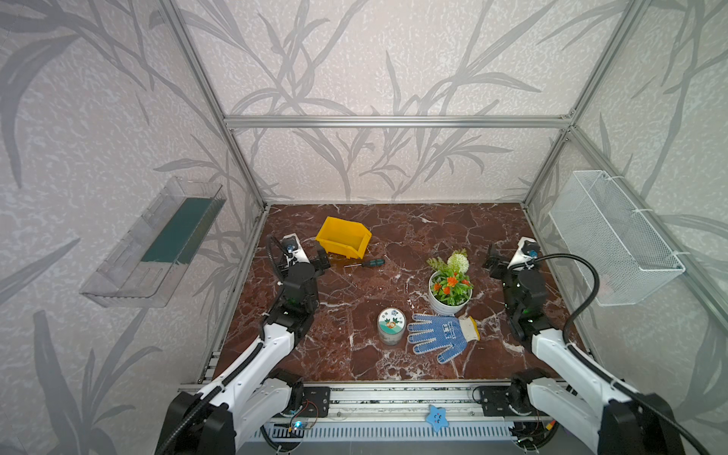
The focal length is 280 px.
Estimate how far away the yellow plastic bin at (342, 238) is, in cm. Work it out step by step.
Endpoints: (338, 255), (347, 220)
Real size ≈ 14.1 cm
Size in pixels = √((347 - 338)² + (255 - 220)²) = 36 px
Depth = focal length · real size / size in pixels = 280 · 14.1 / 36 = 109.7 cm
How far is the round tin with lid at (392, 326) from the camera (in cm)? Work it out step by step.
Endpoints: (377, 326), (406, 326)
Real size ≈ 8.4 cm
Size in pixels = 406 - 377 = 29 px
Depth = focal length · real size / size in pixels = 280 · 8.4 / 29 = 81.1 cm
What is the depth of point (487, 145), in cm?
106.7
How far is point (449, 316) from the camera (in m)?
0.911
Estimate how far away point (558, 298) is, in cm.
95.4
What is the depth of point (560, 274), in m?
1.064
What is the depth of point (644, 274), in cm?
61.0
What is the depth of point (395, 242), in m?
1.102
